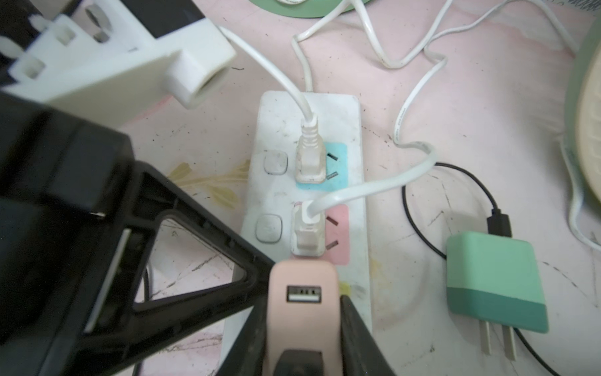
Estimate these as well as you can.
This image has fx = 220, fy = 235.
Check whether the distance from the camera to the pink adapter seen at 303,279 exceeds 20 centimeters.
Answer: no
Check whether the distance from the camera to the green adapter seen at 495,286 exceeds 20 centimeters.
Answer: no
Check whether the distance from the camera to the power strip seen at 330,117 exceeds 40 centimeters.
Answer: no
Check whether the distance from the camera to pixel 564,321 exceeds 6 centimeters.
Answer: yes
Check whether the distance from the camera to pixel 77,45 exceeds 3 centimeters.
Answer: yes
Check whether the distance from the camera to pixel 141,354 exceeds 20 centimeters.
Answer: no
